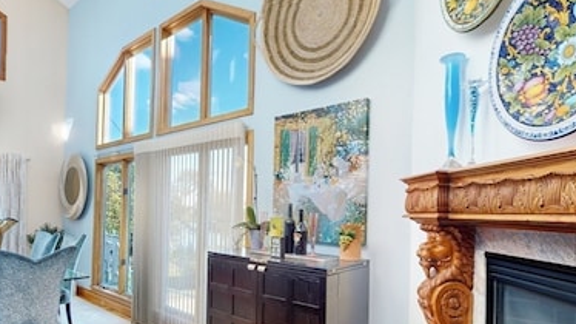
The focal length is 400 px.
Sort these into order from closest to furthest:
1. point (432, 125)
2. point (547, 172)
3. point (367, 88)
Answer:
point (547, 172) → point (432, 125) → point (367, 88)

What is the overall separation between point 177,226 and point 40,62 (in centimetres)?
418

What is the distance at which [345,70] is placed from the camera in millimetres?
2797

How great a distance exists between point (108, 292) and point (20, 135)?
2894 mm

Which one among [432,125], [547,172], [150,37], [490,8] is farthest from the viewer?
[150,37]

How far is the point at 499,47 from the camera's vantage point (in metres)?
1.80

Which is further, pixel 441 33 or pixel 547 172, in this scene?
pixel 441 33

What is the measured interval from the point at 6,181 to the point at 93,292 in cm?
210

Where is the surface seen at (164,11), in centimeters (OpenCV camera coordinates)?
(-143, -168, 451)

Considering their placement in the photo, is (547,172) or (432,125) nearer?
(547,172)

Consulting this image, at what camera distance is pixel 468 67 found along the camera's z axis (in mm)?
2057

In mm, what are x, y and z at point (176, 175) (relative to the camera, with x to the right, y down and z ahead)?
(-1159, 141, 3942)

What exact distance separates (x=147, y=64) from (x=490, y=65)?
410cm

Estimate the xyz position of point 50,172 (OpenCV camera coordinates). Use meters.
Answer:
(-3.80, 0.16, 5.90)

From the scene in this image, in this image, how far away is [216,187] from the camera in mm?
3539

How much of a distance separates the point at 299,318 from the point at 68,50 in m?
6.19

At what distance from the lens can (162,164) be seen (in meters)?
4.10

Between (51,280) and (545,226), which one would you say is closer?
(545,226)

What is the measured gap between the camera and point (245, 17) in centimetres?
357

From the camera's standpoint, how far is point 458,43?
214cm

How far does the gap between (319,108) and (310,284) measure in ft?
4.29

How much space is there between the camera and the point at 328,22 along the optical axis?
9.46 feet

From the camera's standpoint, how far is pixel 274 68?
310cm
